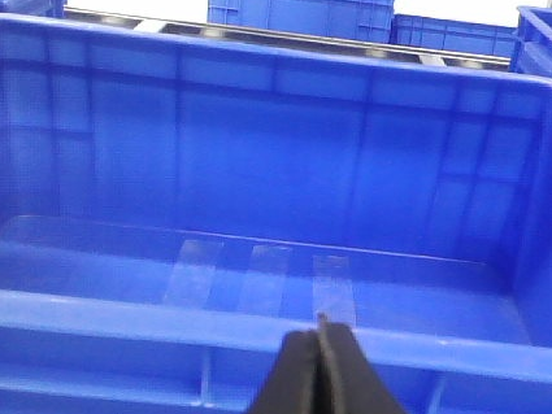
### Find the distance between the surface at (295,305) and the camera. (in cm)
46.0 cm

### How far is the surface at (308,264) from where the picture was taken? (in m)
0.505 m

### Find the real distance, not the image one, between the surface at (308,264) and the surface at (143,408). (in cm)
31.0 cm

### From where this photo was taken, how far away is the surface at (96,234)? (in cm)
51.5 cm

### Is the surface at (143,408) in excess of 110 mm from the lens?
yes

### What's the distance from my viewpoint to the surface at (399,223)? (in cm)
51.2 cm

